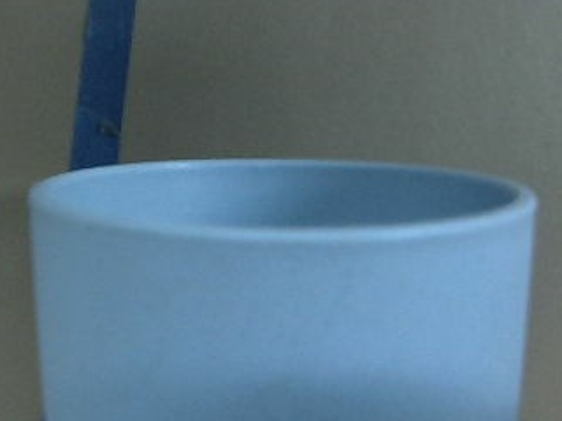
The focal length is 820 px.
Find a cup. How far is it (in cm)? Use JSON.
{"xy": [281, 342], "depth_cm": 10.7}
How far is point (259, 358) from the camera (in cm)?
10.6
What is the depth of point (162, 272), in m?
0.11
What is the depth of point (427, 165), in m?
0.18
